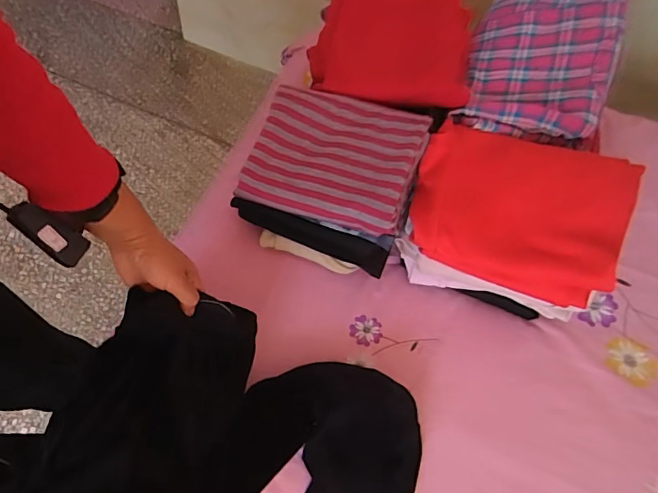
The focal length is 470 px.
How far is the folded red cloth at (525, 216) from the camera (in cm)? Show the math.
Opposite edges: (411, 197), (624, 240)
Actual size: about 27.8 cm
Size in the image = sqrt((624 - 411)^2 + (240 - 197)^2) = 217 px
Distance from the camera = focal length * actual size / size in the image = 470 * 27.8 / 217 = 60.2 cm
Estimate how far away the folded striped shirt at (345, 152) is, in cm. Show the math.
Opposite edges: (256, 139), (412, 186)
Actual size: about 21.5 cm
Size in the image = sqrt((412 - 256)^2 + (186 - 139)^2) = 163 px
Distance from the camera = focal length * actual size / size in the image = 470 * 21.5 / 163 = 62.0 cm
